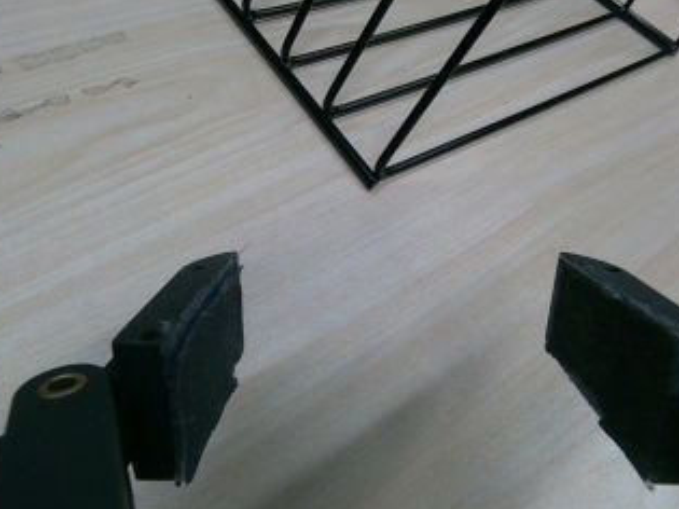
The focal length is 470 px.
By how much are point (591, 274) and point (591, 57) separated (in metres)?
0.184

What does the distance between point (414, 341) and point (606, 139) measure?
0.130 meters

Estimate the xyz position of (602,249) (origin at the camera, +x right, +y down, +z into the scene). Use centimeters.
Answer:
(9.3, -0.2, 16.2)

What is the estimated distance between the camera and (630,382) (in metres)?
0.075

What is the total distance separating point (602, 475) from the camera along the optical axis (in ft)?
0.403

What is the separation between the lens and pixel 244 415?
0.121 meters

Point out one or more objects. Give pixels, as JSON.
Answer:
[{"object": "rack", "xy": [460, 83]}]

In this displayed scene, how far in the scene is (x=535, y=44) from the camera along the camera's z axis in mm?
218

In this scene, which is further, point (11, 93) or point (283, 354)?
point (11, 93)

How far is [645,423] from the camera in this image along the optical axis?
72 millimetres

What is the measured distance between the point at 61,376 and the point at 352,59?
5.55 inches

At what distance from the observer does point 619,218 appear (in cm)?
17.0

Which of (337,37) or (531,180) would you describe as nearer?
(531,180)

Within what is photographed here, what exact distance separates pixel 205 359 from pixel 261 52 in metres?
0.150

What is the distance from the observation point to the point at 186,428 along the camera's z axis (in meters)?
0.071

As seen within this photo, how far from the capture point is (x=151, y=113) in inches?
6.57

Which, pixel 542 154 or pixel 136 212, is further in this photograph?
pixel 542 154

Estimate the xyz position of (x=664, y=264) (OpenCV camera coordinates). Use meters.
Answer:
(0.116, 0.003, 0.162)
